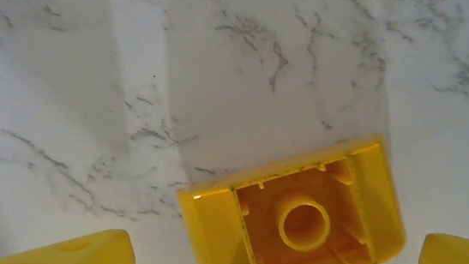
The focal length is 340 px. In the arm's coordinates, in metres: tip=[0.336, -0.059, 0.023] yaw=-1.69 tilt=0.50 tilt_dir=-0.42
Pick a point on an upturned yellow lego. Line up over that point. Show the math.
Upturned yellow lego: pixel (291, 233)
Going straight down, the gripper lands at: (276, 249)
Gap right in the picture ≈ 0.003 m
Gap up in the picture ≈ 0.006 m
Picture right, in the arm's axes = (cos(yaw), sin(yaw)) = (cos(-1.69), sin(-1.69)) = (-0.119, -0.993)
Picture up, in the arm's axes = (-sin(yaw), cos(yaw)) = (0.993, -0.119)
Move = gap right × picture right + gap up × picture up = 0.003 × (-0.119, -0.993) + 0.006 × (0.993, -0.119) = (0.006, -0.004) m
Goal = tip + move = (0.336, -0.059) + (0.006, -0.004) = (0.342, -0.063) m
Length of the move = √(0.006² + (-0.004)²) = 0.007 m
Lined up before moving (within 0.02 m)? 0.007 < 0.02, so yes
